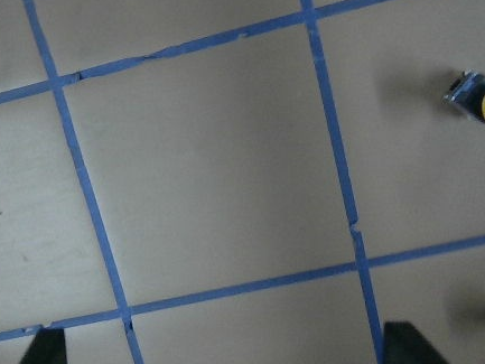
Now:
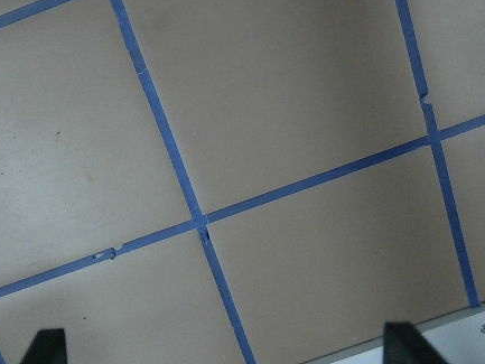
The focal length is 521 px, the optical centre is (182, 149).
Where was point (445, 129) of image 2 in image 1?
[374, 258]
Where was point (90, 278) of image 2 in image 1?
[19, 349]
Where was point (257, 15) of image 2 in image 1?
[192, 129]
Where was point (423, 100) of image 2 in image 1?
[353, 227]
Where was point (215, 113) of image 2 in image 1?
[146, 214]
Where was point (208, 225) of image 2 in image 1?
[133, 317]
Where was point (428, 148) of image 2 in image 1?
[355, 274]
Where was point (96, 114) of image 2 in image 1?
[36, 202]
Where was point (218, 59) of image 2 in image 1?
[153, 166]
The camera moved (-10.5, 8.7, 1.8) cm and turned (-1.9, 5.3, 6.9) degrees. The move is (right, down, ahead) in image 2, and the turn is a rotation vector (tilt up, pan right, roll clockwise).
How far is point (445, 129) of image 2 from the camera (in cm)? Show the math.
In image 1: (374, 258)
Lens distortion: small
Corrected for the turn = (374, 258) rotated by (1.9, -5.3, -6.9) degrees = (330, 217)
Disparity in x = 330 - 445 = -115 px
Pixels from centre = 330 - 182 = 148 px
Depth = (focal length × move right - pixels from centre × move ahead) / disparity = (521 × (-10.5) - 148 × 1.8) / (-115) = (-5470.5 - 266.4) / (-115) = -5736.9 / (-115) = 49.9 cm
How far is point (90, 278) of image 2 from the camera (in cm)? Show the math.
In image 1: (19, 349)
Lens distortion: small
Corrected for the turn = (19, 349) rotated by (1.9, -5.3, -6.9) degrees = (-8, 357)
Disparity in x = -8 - 90 = -98 px
Pixels from centre = -8 - 182 = -190 px
Depth = (focal length × move right - pixels from centre × move ahead) / disparity = (521 × (-10.5) - (-190) × 1.8) / (-98) = (-5470.5 - (-342)) / (-98) = -5128.5 / (-98) = 52.3 cm
